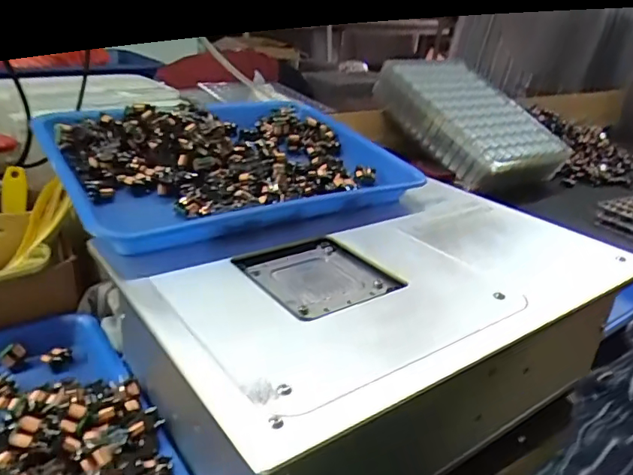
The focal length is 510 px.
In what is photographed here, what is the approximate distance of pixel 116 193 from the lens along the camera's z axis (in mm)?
433

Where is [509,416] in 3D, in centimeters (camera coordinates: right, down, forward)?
(15.1, 14.0, 40.6)

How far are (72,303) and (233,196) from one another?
20.7 centimetres

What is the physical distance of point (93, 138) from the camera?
47.9 cm

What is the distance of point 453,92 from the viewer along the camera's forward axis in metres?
1.062

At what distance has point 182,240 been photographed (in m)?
0.383

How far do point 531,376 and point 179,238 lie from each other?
0.297 m

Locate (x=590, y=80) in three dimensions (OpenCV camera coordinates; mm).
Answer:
(799, -460, 1529)

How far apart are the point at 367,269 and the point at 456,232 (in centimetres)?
11.3

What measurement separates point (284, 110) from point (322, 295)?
30.4cm

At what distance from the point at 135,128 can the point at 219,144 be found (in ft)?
0.264

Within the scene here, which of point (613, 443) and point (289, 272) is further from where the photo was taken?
point (289, 272)

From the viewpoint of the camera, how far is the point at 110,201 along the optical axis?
428 millimetres

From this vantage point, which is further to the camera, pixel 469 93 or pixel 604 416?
pixel 469 93

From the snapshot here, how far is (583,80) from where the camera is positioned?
4.843 ft

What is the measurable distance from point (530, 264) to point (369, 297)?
156mm

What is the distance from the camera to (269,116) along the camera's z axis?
610 mm

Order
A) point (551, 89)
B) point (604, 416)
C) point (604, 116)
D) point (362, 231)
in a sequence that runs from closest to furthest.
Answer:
point (604, 416) < point (362, 231) < point (551, 89) < point (604, 116)

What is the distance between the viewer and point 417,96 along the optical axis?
967 millimetres

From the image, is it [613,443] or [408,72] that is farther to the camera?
[408,72]

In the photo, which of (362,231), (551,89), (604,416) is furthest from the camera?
(551,89)

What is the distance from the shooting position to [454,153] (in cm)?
95.2

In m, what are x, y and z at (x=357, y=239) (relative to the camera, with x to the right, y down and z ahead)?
(0.035, 0.002, 0.439)
